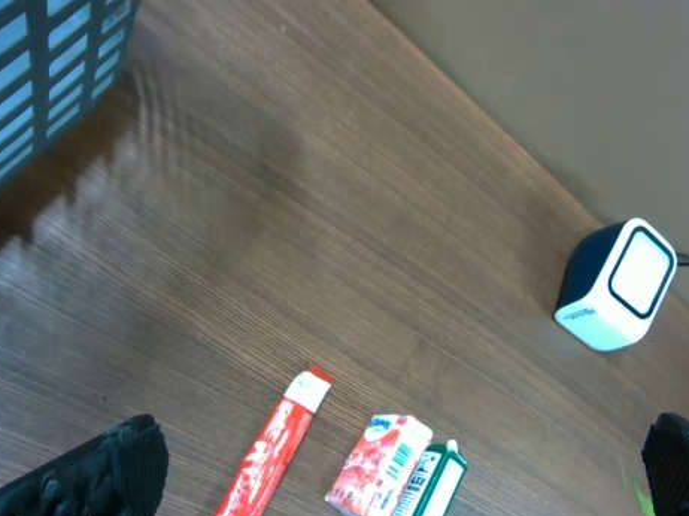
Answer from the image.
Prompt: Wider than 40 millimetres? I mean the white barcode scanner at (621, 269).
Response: Yes.

